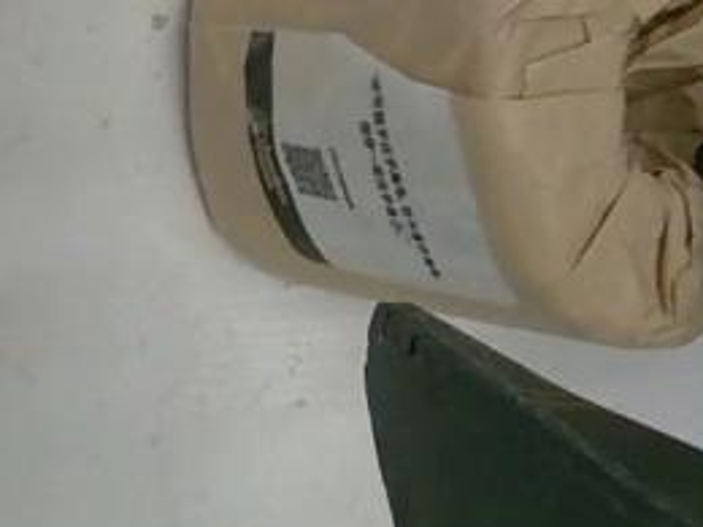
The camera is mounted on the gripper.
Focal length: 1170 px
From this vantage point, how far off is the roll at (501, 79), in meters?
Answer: 0.231 meters
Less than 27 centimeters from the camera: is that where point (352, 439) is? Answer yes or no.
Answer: No
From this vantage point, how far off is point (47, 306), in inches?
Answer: 11.8 inches
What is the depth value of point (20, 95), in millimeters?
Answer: 285 millimeters
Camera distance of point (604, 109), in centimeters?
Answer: 24.4 centimeters
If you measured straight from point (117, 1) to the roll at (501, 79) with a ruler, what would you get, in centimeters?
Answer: 11.6 centimeters
